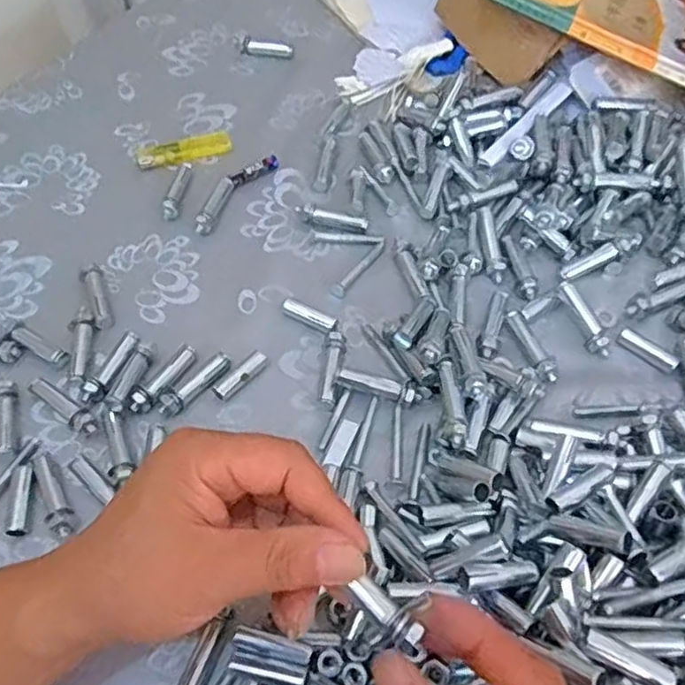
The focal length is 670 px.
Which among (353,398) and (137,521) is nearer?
(137,521)

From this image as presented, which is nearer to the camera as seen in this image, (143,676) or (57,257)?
(143,676)

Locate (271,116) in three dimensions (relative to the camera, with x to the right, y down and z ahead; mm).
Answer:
(-61, -191, 568)

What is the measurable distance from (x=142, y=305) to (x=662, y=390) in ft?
1.14

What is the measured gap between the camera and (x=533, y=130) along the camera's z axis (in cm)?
52.1

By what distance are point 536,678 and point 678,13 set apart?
1.859 ft

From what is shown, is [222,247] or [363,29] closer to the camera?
[222,247]

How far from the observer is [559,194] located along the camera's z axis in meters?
0.50

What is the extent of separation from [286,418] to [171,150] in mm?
259

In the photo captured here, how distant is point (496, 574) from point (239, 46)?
0.51 meters

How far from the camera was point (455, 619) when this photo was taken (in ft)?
0.81

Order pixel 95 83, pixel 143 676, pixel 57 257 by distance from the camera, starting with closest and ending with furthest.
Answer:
1. pixel 143 676
2. pixel 57 257
3. pixel 95 83

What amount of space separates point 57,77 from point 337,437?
1.416 ft

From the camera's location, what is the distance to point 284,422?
0.41 metres

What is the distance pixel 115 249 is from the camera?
48.0 centimetres

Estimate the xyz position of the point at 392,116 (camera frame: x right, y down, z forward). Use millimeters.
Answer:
(41, -188, 562)

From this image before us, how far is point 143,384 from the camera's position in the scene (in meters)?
0.41

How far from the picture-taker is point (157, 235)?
48.9cm

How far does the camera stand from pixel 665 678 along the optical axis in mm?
284

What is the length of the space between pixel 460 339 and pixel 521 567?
0.502 feet

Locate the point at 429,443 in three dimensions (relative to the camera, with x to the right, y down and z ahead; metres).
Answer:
(0.051, 0.060, 0.399)

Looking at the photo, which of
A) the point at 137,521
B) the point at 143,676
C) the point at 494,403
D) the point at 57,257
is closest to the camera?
the point at 137,521

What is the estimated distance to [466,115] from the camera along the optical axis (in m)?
0.54
